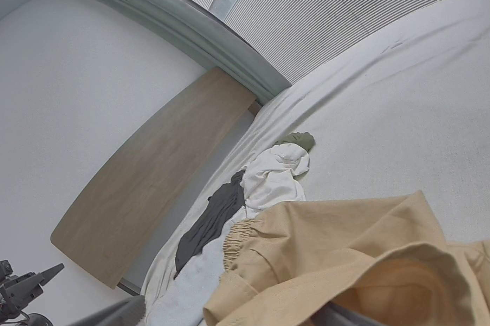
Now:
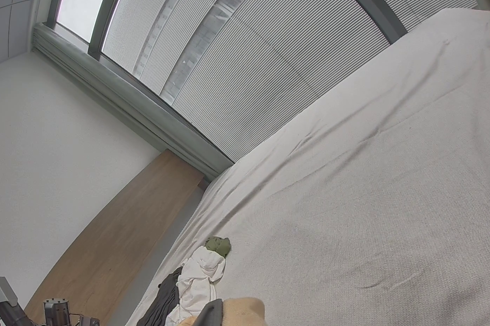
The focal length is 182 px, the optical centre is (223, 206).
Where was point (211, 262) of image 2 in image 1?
[292, 154]
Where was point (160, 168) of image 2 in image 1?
[208, 85]
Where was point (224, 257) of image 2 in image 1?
[307, 151]
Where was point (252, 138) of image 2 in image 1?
[316, 57]
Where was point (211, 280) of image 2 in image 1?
[294, 173]
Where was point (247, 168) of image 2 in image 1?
[319, 77]
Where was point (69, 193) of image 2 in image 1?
[108, 107]
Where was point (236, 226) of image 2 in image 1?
[318, 123]
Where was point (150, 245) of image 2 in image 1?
[196, 163]
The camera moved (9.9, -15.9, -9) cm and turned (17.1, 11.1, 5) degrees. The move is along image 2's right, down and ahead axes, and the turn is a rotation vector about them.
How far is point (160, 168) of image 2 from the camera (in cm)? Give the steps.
Match in image 1: (208, 85)
Lens distortion: too large to triangulate
Estimated depth ≈ 131.7 cm
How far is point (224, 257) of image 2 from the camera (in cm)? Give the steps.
Match in image 1: (307, 151)
Lens distortion: too large to triangulate
Estimated depth ≈ 51.2 cm
